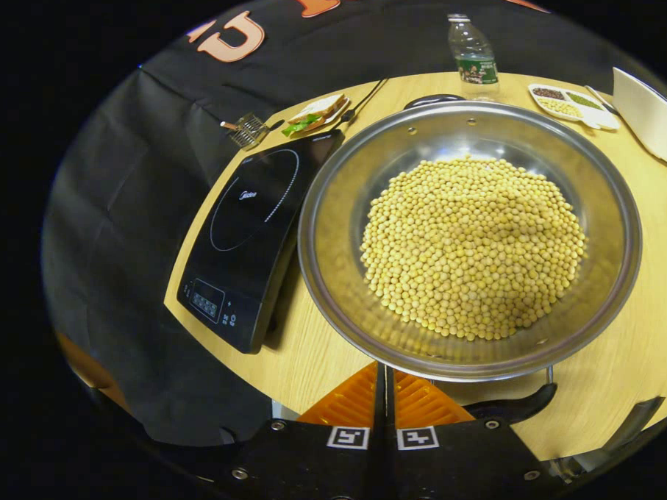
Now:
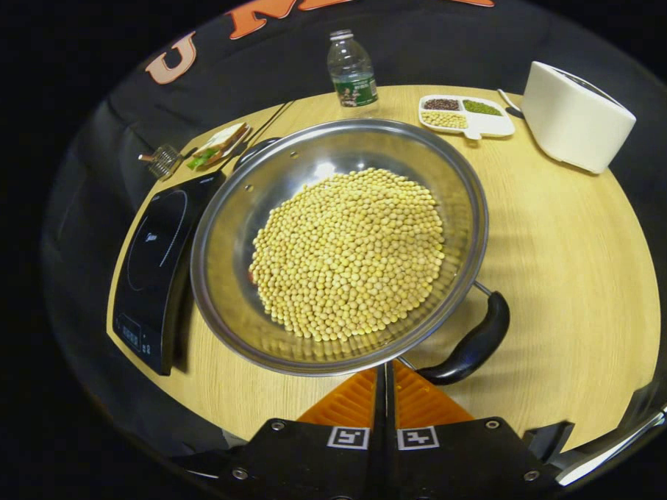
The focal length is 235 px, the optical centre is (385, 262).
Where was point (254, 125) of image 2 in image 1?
[352, 98]
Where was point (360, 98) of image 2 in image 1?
[486, 77]
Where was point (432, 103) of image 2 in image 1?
[539, 91]
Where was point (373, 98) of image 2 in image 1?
[496, 79]
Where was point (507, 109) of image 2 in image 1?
[604, 106]
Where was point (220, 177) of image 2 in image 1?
[338, 136]
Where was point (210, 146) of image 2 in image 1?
[310, 113]
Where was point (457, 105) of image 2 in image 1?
[563, 96]
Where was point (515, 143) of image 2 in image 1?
[621, 136]
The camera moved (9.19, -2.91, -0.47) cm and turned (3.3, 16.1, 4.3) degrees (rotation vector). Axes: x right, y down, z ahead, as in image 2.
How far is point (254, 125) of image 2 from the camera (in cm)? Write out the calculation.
In image 1: (352, 98)
Lens distortion: too large to triangulate
Depth by eye ≈ 43.1 cm
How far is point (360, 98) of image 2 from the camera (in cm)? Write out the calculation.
In image 1: (486, 77)
Lens distortion: too large to triangulate
Depth by eye ≈ 25.7 cm
